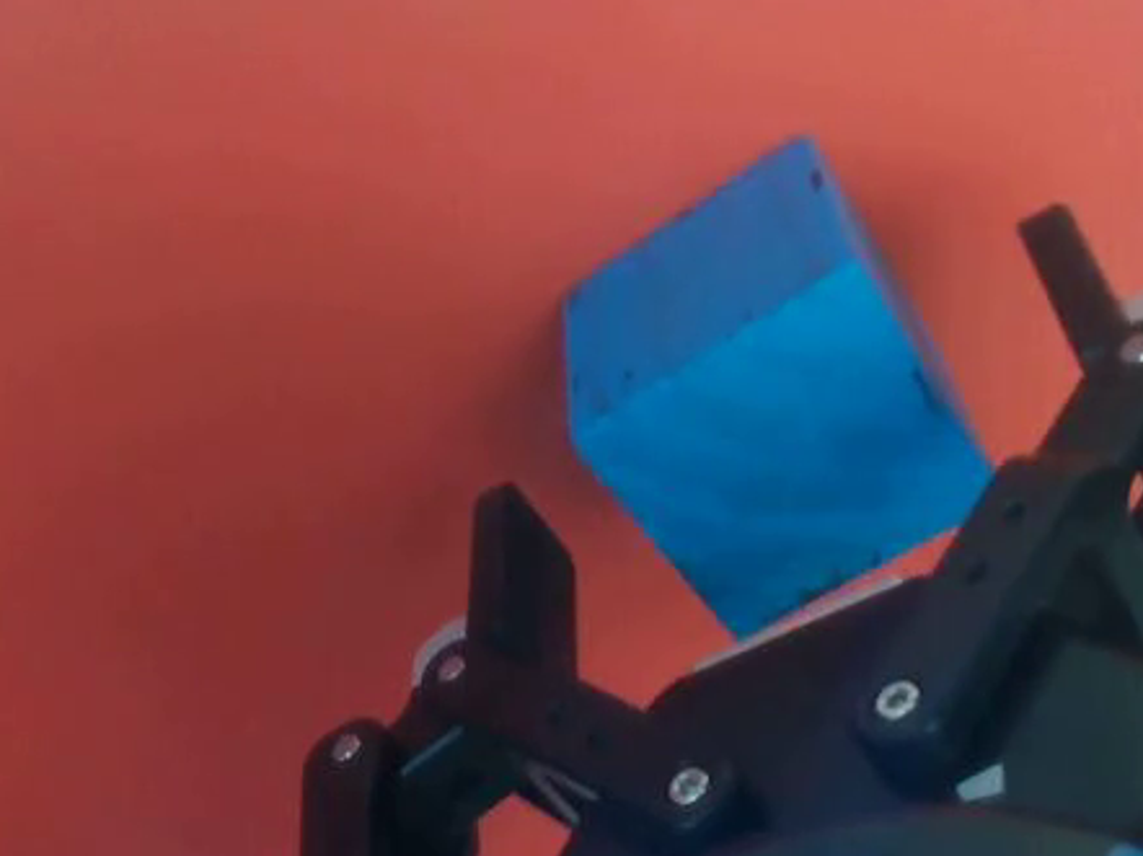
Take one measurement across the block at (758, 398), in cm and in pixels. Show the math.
Real size ~ 5.0 cm
Edges: (608, 485), (908, 312)
Apparent size = sqrt((908 - 608)**2 + (485 - 312)**2) = 346 px
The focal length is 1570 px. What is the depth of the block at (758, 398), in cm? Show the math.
Depth = focal length * real size / apparent size = 1570 * 5.0 / 346 = 22.7 cm
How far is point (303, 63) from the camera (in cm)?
24.6
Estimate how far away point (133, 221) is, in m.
0.261
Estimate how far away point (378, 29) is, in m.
0.244
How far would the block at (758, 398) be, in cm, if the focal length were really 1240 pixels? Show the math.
Depth = focal length * real size / apparent size = 1240 * 5.0 / 346 = 17.9 cm
